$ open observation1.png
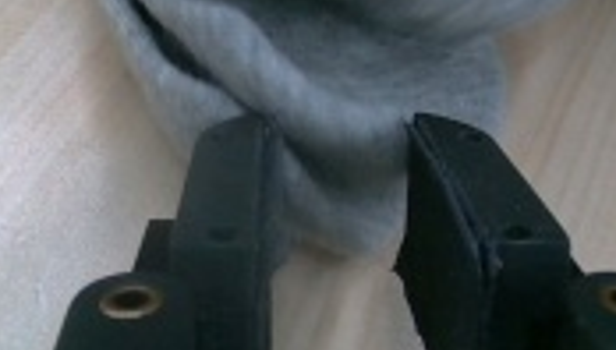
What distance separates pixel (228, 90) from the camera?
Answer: Approx. 98 millimeters.
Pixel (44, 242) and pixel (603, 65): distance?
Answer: Approx. 117 millimeters.
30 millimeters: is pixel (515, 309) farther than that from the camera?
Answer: Yes.
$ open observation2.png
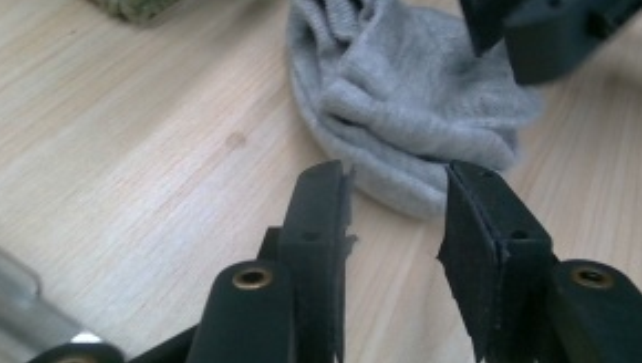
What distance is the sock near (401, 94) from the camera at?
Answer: Approx. 137 millimeters.
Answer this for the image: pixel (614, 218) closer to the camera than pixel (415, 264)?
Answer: No.
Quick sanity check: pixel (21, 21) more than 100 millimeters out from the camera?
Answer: Yes.
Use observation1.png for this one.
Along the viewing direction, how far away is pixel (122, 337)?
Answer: Approx. 61 millimeters.
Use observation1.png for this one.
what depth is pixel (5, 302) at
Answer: Approx. 103 millimeters.
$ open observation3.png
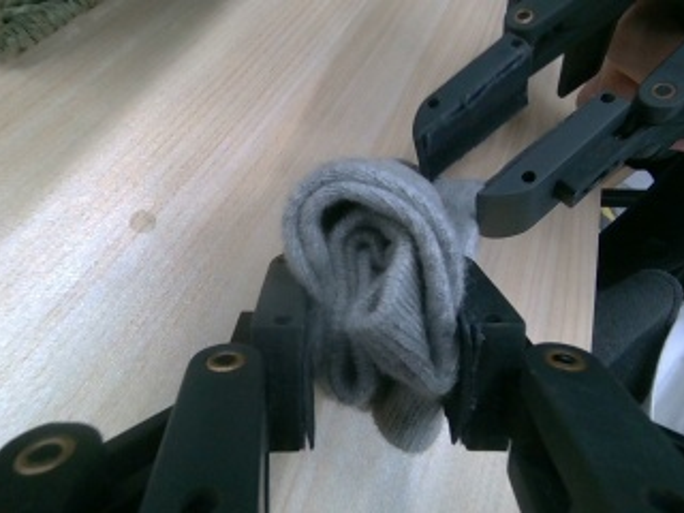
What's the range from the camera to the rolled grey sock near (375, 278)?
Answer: Approx. 87 millimeters.
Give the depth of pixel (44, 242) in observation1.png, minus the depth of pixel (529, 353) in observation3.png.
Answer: 38 millimeters.
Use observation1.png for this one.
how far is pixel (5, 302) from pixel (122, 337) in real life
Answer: Approx. 50 millimeters.
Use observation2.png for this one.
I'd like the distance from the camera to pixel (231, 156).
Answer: Approx. 145 millimeters.
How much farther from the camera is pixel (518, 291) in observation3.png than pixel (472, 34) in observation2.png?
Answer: 38 millimeters.
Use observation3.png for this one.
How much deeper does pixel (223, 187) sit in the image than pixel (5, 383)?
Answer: Approx. 40 millimeters.
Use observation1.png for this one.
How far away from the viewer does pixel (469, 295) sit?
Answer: Approx. 74 millimeters.
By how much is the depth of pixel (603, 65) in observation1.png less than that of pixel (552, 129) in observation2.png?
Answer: 31 millimeters.
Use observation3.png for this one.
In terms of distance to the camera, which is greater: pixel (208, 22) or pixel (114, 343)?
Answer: Pixel (208, 22).
